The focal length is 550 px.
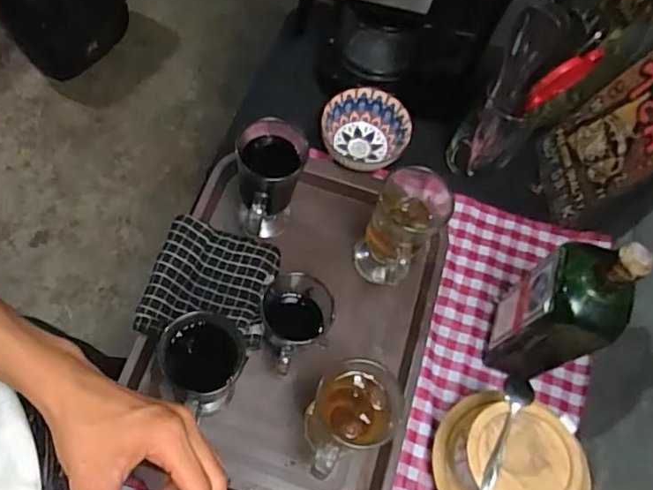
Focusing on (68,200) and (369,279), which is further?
(68,200)

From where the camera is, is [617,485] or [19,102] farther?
[19,102]

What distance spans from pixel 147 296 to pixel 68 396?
276mm

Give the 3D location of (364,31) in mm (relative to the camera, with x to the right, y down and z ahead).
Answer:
(45, -267, 726)

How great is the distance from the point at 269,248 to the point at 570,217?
369 mm

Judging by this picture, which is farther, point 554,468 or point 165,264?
point 165,264

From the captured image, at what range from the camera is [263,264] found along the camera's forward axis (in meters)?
0.626

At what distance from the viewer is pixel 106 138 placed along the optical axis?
1.430 metres

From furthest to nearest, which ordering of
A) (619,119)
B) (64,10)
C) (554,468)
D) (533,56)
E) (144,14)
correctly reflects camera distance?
(144,14) → (64,10) → (619,119) → (533,56) → (554,468)

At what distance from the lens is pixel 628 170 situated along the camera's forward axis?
2.130 feet

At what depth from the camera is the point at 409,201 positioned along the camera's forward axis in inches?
23.48

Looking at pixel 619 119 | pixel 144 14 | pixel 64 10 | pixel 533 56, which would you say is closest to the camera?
pixel 533 56

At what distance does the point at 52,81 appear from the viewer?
4.814 feet

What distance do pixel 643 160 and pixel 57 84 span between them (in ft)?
4.584

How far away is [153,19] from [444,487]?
4.956 ft

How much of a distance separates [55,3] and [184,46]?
359mm

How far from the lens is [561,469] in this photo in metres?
0.499

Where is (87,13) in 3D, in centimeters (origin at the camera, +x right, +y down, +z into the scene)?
(-58.3, -56.2, 133.0)

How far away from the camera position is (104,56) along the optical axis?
1.484 meters

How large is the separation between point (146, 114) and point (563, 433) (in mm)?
1304

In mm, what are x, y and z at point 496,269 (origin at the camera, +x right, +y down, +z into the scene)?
(202, 32, 697)

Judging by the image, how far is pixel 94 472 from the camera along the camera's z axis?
0.299 metres

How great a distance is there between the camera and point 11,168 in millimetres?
1364
